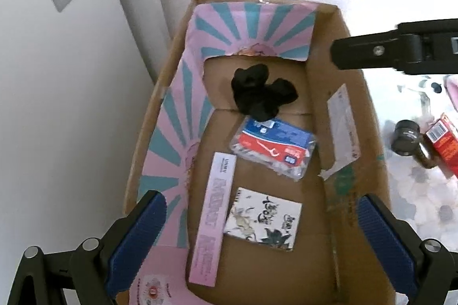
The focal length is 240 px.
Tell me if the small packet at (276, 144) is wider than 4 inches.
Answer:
no
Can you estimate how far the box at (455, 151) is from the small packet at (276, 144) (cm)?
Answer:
around 23.8 centimeters
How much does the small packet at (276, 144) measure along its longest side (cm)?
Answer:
around 8.4 centimeters
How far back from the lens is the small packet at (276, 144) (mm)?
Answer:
around 258 millimeters
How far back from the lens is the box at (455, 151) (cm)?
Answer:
around 24.4 centimeters
